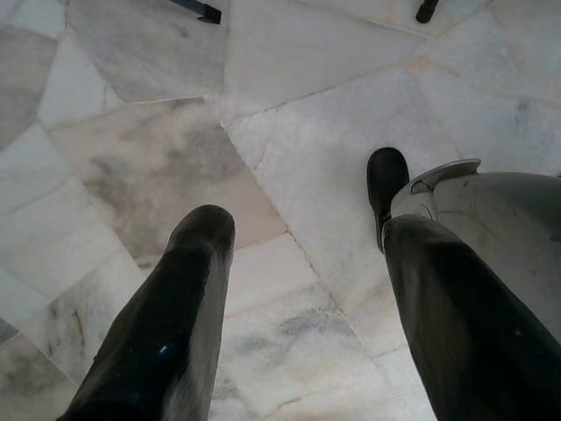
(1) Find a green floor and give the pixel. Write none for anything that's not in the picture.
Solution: none
(2) Where in the image do you see the marble floor, and how far from the camera (in cm)? Write none for anything that's not in the picture.
Solution: (132, 158), 68 centimeters
